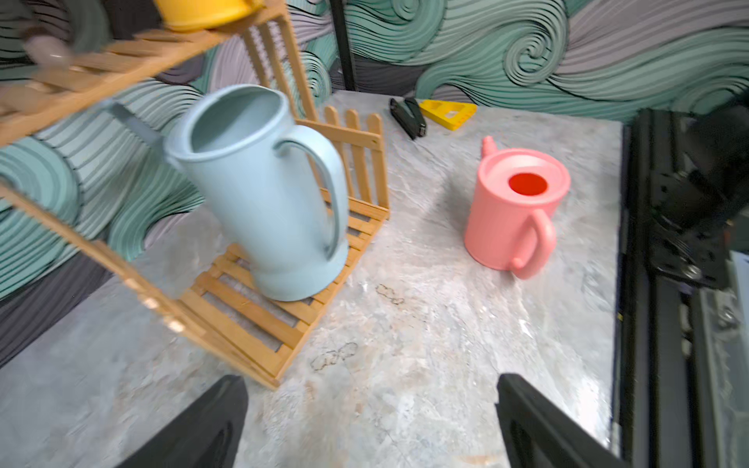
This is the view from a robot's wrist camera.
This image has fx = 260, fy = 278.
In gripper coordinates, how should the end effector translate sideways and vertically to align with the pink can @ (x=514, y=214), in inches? 6.3 in to the right, 0.8 in down
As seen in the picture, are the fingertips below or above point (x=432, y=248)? below
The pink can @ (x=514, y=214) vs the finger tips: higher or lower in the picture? higher
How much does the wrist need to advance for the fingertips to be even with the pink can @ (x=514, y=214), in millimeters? 208 mm
